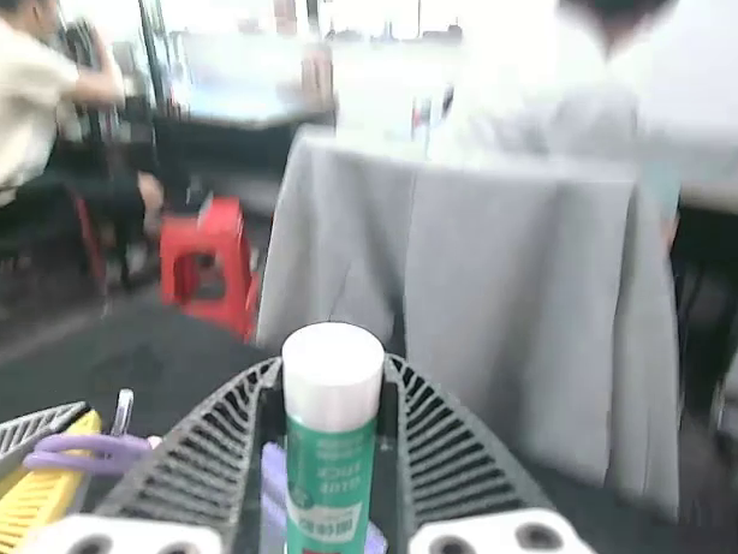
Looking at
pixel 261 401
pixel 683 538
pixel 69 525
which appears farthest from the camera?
pixel 683 538

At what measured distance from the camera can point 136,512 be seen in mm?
83

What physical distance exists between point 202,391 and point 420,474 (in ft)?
1.80

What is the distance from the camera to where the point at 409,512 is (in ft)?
0.28

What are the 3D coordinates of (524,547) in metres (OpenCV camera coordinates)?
(0.022, 0.038, 0.078)

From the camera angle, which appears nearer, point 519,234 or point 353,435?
point 353,435

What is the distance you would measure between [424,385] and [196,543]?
6.0cm

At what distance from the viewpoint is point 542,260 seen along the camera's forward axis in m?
0.55

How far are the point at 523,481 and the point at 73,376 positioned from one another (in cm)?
65.1

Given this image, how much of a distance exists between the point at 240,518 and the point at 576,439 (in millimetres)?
560

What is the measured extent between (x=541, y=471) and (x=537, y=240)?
21.9cm

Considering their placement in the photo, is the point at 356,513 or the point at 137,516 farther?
the point at 356,513

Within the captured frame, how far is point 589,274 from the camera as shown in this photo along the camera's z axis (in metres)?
0.55

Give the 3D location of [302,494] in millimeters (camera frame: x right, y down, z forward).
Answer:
(-16, 52, 132)

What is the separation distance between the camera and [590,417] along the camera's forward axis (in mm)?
578

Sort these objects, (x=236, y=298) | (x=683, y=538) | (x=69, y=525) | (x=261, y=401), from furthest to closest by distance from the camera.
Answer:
(x=236, y=298), (x=683, y=538), (x=261, y=401), (x=69, y=525)

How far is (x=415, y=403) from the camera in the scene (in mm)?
118

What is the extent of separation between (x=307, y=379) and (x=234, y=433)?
0.065 feet

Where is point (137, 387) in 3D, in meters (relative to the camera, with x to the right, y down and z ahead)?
(-0.259, 0.124, 0.608)

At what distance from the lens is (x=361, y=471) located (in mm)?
131

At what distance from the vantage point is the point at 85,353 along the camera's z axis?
2.157 ft

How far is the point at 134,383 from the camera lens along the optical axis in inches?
24.18

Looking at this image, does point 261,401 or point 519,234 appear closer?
point 261,401
